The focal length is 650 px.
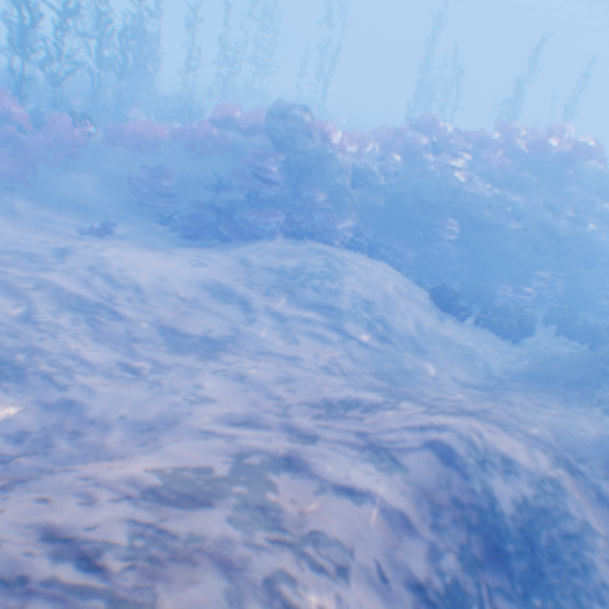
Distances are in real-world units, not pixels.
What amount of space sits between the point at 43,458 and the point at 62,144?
44.2 ft

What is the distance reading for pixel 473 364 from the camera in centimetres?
1361

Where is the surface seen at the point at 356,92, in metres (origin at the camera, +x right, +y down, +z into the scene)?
(5.26, -20.45, 62.62)

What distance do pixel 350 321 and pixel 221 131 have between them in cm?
1033

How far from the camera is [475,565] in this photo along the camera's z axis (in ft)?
19.3

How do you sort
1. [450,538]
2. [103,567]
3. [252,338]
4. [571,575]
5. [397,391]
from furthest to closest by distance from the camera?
[252,338]
[397,391]
[571,575]
[450,538]
[103,567]

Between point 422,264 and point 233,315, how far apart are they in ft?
28.9

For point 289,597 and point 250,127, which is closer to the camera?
point 289,597

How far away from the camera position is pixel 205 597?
12.5 ft

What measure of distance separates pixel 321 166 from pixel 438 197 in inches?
149

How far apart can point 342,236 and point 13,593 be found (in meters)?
14.1

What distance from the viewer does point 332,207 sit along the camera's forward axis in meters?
17.4

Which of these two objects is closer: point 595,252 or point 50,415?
point 50,415

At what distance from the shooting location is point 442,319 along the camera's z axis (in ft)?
48.7

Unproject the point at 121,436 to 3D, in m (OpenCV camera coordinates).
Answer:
(-1.99, 1.46, 7.49)

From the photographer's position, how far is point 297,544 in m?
4.77

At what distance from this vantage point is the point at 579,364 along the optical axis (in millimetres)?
12758

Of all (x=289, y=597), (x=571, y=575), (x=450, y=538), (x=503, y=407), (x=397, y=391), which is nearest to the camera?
(x=289, y=597)

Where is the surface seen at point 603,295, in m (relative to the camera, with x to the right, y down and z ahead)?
(9.37, -0.29, 19.63)

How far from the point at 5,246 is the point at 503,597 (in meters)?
11.6

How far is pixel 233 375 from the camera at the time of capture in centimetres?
973

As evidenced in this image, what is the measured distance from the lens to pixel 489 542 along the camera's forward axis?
6119mm
